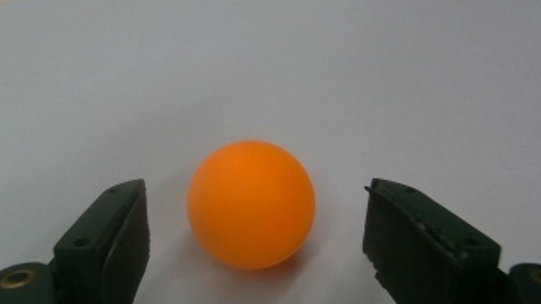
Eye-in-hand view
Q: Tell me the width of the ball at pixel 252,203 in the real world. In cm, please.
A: Approx. 3.7 cm.
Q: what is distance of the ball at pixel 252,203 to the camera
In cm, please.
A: Approx. 9.5 cm.
